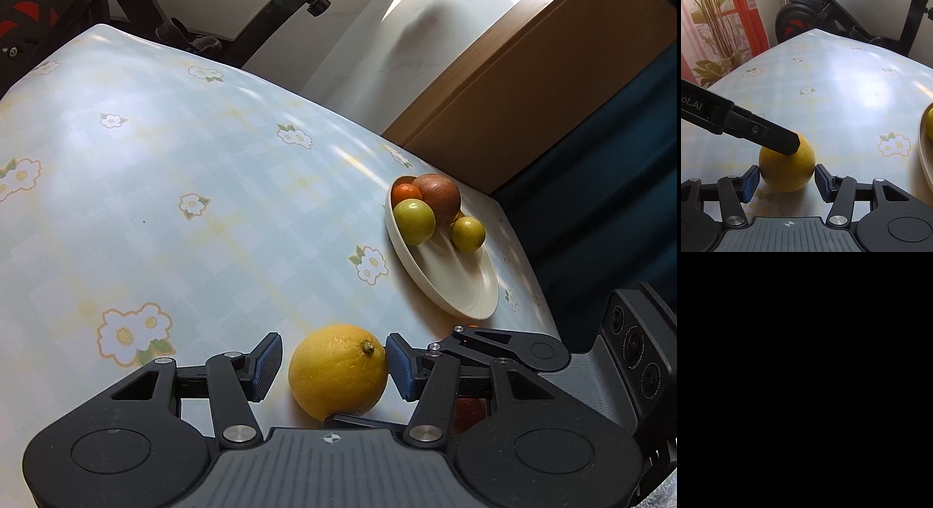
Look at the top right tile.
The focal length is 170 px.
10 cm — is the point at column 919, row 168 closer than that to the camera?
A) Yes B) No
B) No

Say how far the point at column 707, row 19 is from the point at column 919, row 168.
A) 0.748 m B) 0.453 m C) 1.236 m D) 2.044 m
A) 0.748 m

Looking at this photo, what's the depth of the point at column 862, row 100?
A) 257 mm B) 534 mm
A) 257 mm

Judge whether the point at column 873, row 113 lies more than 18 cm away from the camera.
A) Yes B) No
A) Yes

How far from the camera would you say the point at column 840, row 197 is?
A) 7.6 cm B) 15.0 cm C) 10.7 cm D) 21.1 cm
A) 7.6 cm

